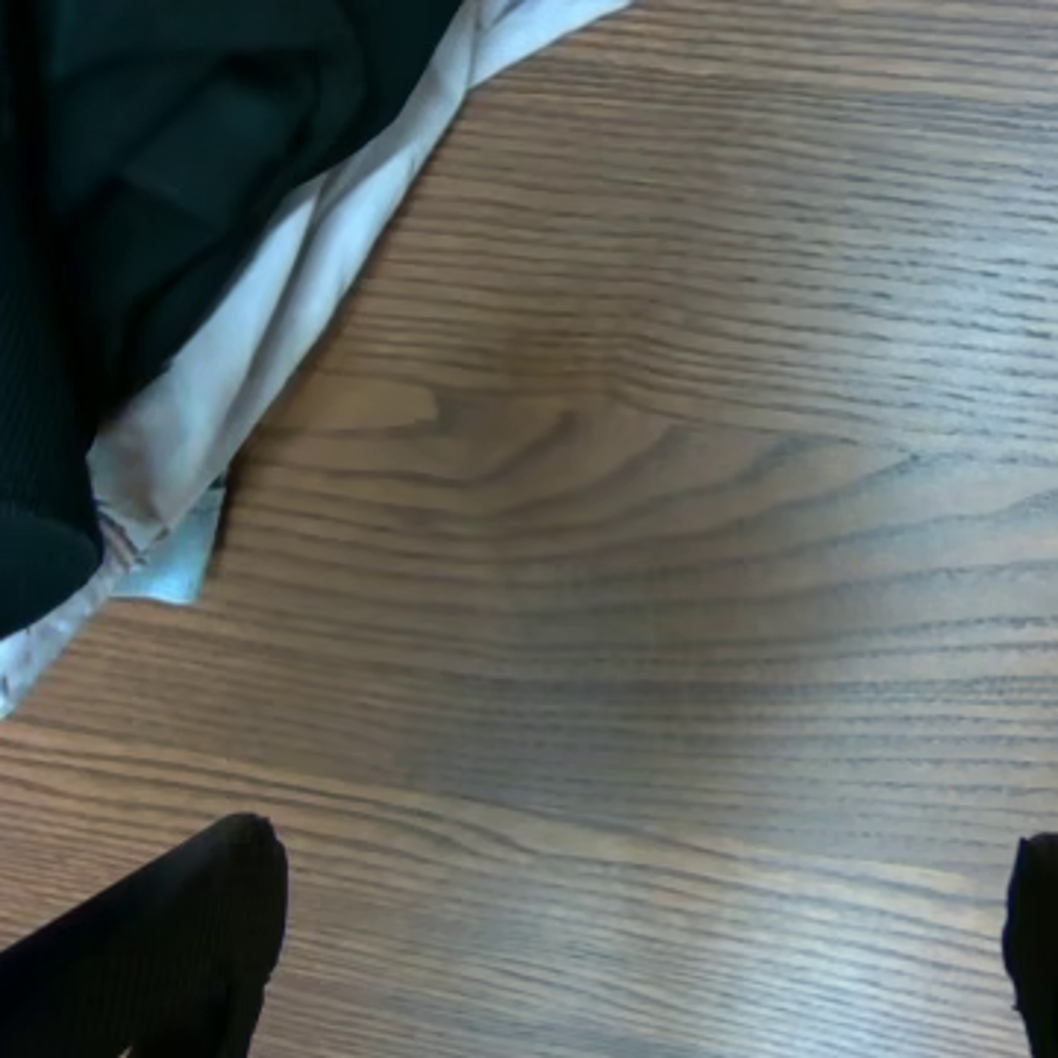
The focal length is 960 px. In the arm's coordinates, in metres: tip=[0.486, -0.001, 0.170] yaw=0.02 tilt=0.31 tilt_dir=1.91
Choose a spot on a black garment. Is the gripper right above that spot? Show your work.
Black garment: pixel (7, 166)
Spot straight below the gripper: (714, 552)
Gap right in the picture ≈ -0.106 m
Gap up in the picture ≈ 0.081 m
Picture right, in the arm's axes = (cos(yaw), sin(yaw)) = (cos(0.02), sin(0.02)) = (1.000, 0.020)
Picture up, in the arm's axes = (-sin(yaw), cos(yaw)) = (-0.020, 1.000)
Move = gap right × picture right + gap up × picture up = -0.106 × (1.000, 0.020) + 0.081 × (-0.020, 1.000) = (-0.108, 0.079) m
Target = tip + move = (0.486, -0.001) + (-0.108, 0.079) = (0.378, 0.078) m
Distance to move = √((-0.108)² + 0.079²) = 0.134 m
Lined up (within 0.02 m)? 0.134 ≥ 0.02, so no
